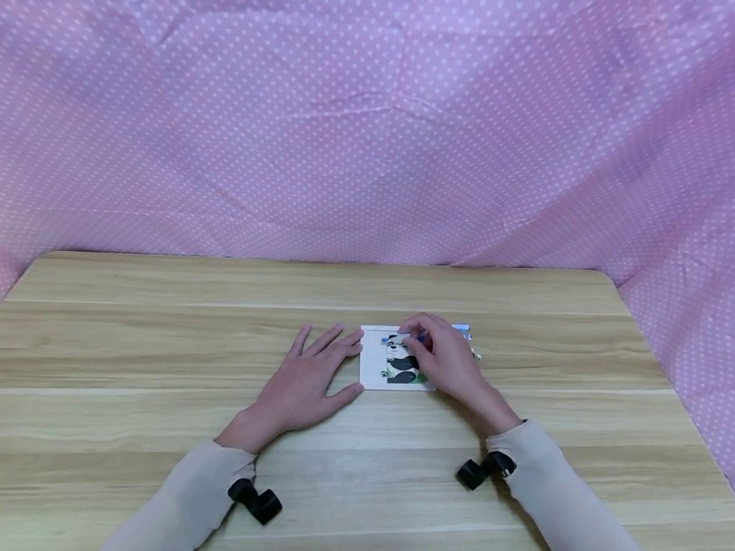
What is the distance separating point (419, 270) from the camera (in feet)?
2.110

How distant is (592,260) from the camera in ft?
2.148

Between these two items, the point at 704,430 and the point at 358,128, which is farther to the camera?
the point at 704,430

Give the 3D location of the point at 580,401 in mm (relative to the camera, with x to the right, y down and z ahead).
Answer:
(306, 201, 499)

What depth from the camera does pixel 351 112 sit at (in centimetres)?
39.7

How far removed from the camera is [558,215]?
0.525 meters

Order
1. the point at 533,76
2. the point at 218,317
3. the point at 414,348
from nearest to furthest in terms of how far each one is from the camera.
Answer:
the point at 533,76 < the point at 414,348 < the point at 218,317

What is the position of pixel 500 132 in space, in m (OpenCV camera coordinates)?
(0.154, -0.182, 0.405)

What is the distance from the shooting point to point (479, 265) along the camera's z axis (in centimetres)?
65.3

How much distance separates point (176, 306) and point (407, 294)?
36.3 cm

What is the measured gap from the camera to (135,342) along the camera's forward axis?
1.698ft

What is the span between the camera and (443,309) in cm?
58.0

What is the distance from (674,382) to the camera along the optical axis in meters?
0.520

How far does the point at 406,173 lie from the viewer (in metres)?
0.438

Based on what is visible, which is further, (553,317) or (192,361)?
(553,317)

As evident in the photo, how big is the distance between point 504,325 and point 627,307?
0.240m

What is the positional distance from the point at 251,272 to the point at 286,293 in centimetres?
7.9

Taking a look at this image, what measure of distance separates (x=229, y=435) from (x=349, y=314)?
0.248 metres

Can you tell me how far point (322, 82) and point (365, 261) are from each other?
32.6 centimetres

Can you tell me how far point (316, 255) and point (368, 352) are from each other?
206mm

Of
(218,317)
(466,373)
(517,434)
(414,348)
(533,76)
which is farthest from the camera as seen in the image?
(218,317)

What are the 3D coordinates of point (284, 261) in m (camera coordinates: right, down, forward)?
(-0.146, -0.026, 0.634)

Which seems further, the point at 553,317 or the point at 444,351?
the point at 553,317
